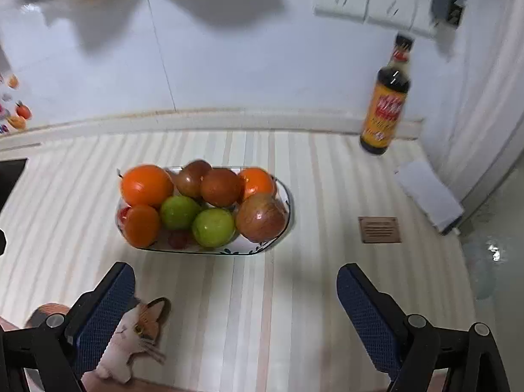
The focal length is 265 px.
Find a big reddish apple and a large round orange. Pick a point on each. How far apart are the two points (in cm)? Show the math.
Big reddish apple: pixel (262, 216), depth ≈ 32.7 cm
Large round orange: pixel (147, 185), depth ≈ 37.3 cm
Offset in the image plane ≈ 16.6 cm
Depth offset = 37.3 − 32.7 = 4.6 cm
Straight-line distance = √(offset in the image plane² + depth offset²) = √(16.6² + 4.6²) = 17.2 cm
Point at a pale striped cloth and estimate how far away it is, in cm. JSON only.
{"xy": [271, 307], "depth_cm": 32.5}
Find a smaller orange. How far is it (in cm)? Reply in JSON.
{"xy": [141, 226], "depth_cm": 33.9}
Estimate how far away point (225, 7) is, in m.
0.34
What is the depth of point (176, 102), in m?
0.51
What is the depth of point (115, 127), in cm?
54.9
